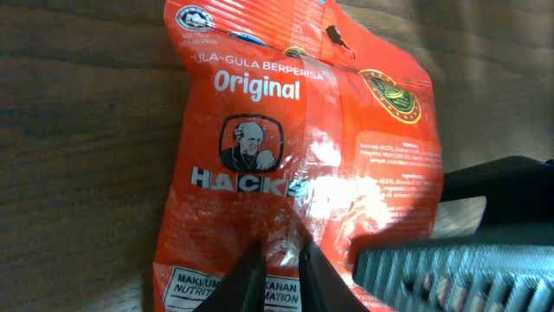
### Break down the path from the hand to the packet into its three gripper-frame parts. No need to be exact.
1 centimetre right, 4 centimetres up, 0 centimetres forward.

